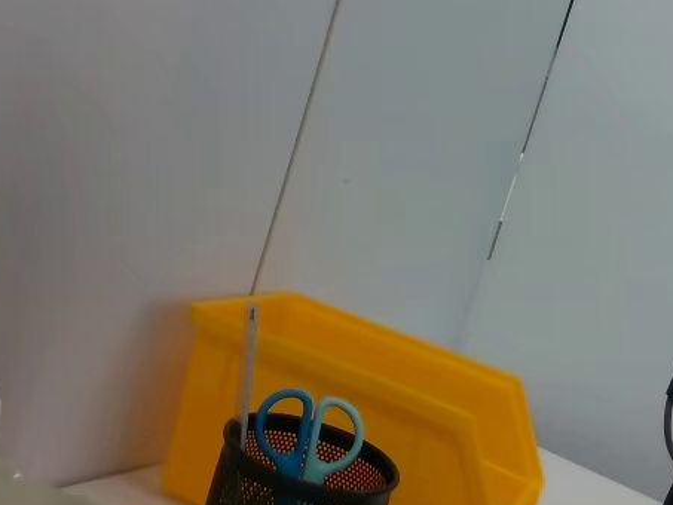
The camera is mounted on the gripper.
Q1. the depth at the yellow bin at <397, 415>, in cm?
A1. 49.8 cm

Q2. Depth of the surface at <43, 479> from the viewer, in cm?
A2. 53.0 cm

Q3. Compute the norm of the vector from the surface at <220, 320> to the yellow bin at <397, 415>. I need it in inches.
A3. 4.7 in

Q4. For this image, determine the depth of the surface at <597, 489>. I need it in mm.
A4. 830 mm

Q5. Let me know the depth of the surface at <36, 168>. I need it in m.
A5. 0.452 m

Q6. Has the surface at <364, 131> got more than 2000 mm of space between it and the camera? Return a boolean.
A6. False

